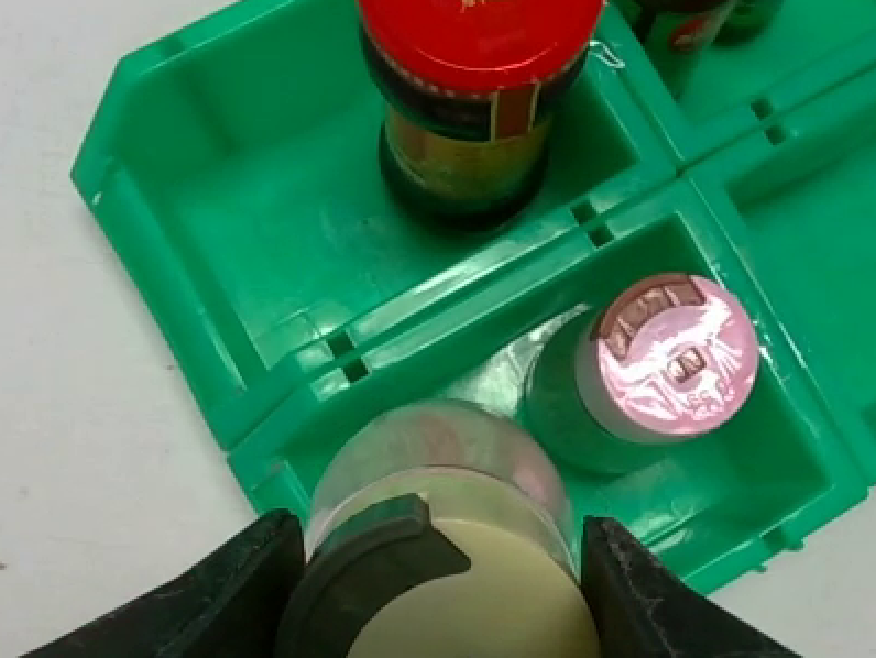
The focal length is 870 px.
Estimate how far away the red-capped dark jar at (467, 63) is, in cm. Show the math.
Real size ≈ 5.7 cm
Endpoints: (368, 63), (582, 63)
Apparent size = 582 − 368 = 214 px
Distance from the camera = focal length × real size / apparent size = 870 × 5.7 / 214 = 23.2 cm
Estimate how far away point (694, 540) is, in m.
0.311
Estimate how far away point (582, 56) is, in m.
0.229
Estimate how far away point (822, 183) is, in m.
0.363
